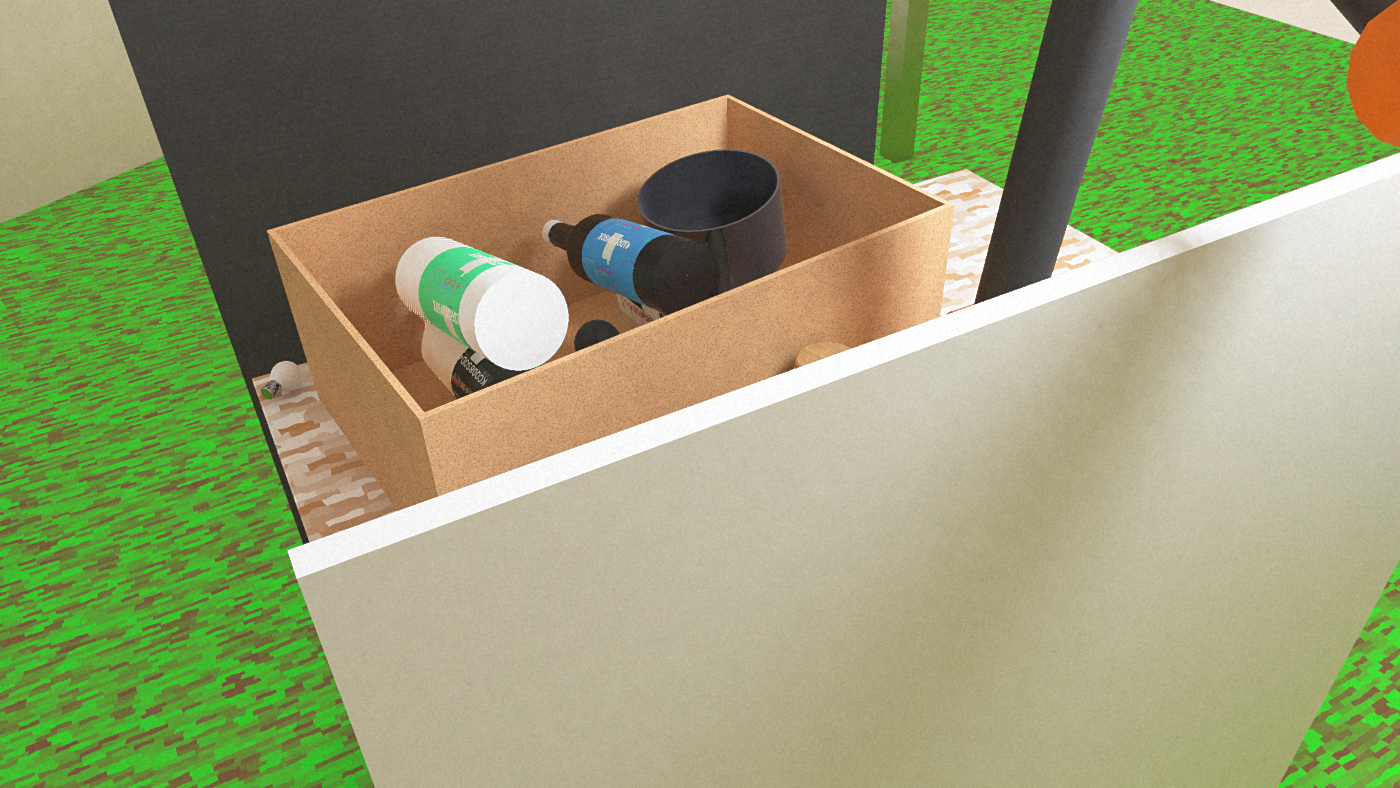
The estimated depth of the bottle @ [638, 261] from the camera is 1009 mm.
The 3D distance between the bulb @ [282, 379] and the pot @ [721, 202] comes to 572 mm.
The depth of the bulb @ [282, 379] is 1214 mm.
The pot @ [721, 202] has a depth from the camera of 1329 mm.
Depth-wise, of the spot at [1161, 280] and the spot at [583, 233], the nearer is the spot at [1161, 280].
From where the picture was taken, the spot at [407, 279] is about 1048 mm away.
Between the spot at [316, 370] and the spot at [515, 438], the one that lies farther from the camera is the spot at [316, 370].
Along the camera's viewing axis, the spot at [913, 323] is 1156 mm out.
